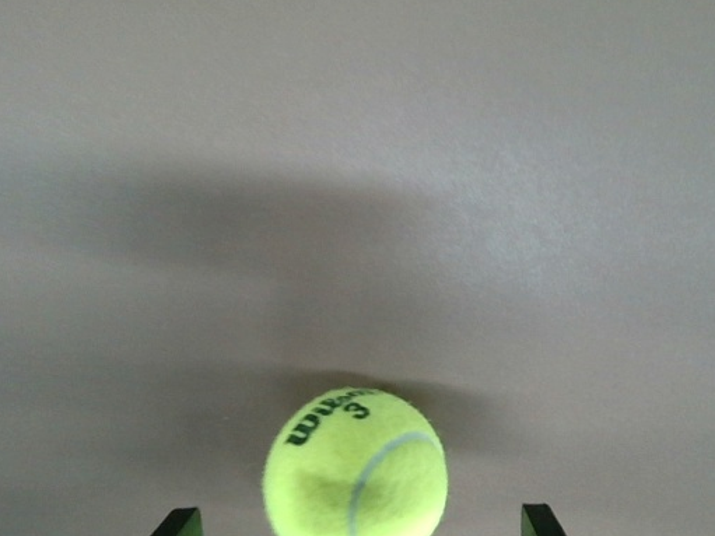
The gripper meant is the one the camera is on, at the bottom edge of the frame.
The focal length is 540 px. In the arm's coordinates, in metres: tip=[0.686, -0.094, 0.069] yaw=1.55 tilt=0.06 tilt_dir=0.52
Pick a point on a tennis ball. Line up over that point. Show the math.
Tennis ball: pixel (356, 470)
Going straight down, the gripper lands at: (363, 498)
Offset right in the image ~ -0.002 m
Offset up in the image ~ 0.008 m
Image right, in the arm's axes = (cos(yaw), sin(yaw)) = (cos(1.55), sin(1.55)) = (0.021, 1.000)
Image up, in the arm's axes = (-sin(yaw), cos(yaw)) = (-1.000, 0.021)
Move = offset right * image right + offset up * image up = -0.002 * (0.021, 1.000) + 0.008 * (-1.000, 0.021) = (-0.008, -0.002) m
Goal = tip + move = (0.686, -0.094) + (-0.008, -0.002) = (0.678, -0.096) m
Length of the move = sqrt((-0.008)**2 + (-0.002)**2) = 0.008 m
Lined up before the move (within 0.02 m)? 0.008 < 0.02, so yes
